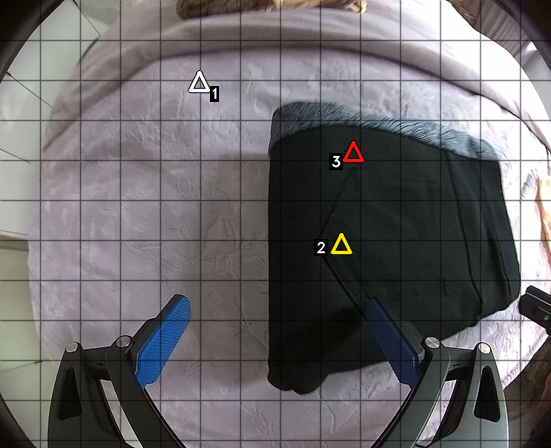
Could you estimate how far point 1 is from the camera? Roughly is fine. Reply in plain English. 244 mm.
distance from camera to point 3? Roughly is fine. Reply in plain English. Its depth is about 148 mm.
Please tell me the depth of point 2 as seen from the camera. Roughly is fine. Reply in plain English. Estimated at 135 mm.
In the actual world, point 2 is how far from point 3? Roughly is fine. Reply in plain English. About 74 mm, straight-line.
